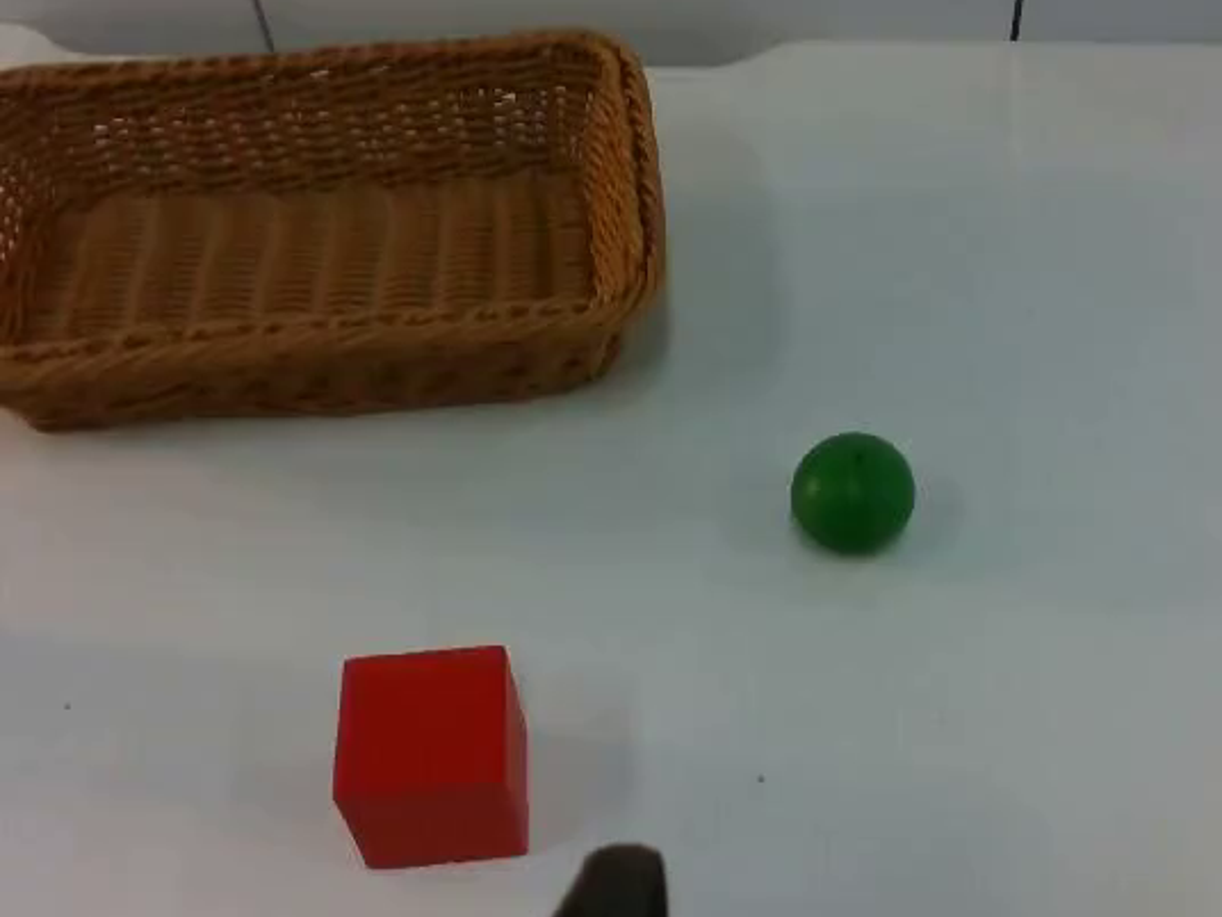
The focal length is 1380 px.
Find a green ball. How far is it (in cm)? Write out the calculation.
Pixel: (853, 491)
Edge pixels: (789, 493), (915, 493)
Size in the image = 915 - 789 = 126 px
Real size ≈ 4.5 cm
Depth = focal length × real size / size in the image = 1380 × 4.5 / 126 = 49.3 cm
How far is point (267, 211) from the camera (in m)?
0.624
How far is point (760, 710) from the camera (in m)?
0.465
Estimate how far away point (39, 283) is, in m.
0.598
